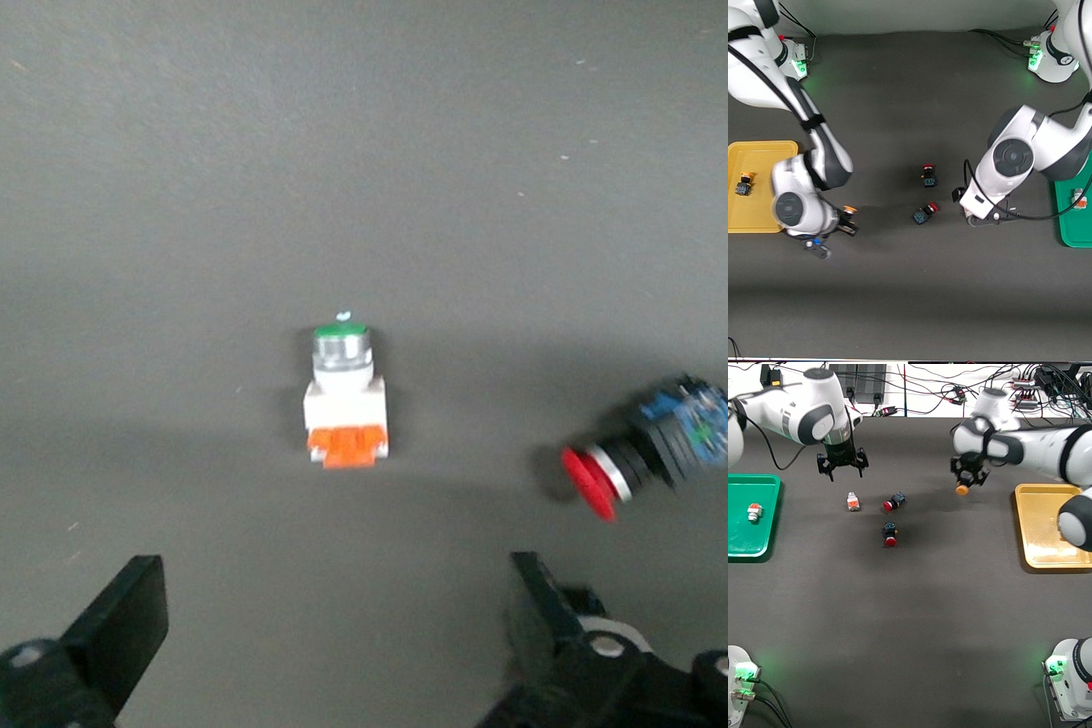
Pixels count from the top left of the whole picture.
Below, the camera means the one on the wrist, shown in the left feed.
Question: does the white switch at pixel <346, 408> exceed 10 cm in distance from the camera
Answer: yes

